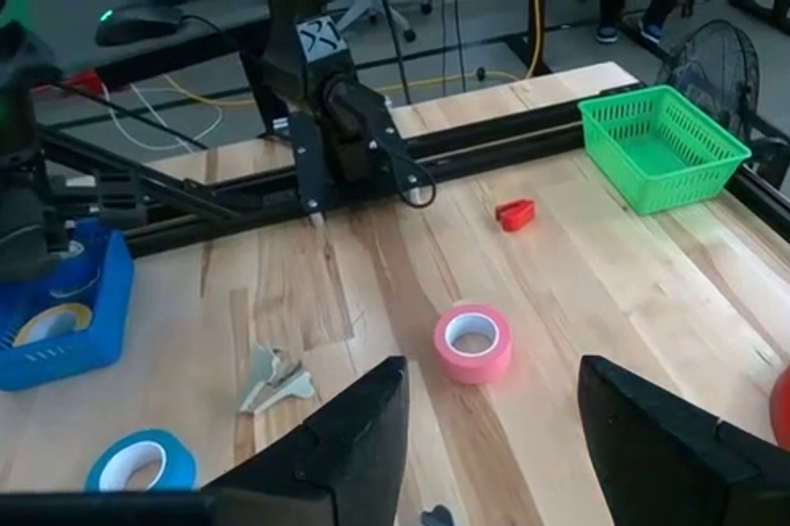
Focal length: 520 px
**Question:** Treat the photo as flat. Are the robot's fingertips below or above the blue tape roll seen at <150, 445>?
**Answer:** Above.

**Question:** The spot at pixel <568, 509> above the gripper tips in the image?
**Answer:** No.

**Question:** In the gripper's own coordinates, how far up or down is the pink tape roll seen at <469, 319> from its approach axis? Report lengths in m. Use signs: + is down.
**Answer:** 0.117

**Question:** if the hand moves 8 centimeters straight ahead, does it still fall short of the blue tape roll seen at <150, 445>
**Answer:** Yes.

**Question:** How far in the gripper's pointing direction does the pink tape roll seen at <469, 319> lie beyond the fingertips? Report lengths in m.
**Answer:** 0.291

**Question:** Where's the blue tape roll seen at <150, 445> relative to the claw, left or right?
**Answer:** left

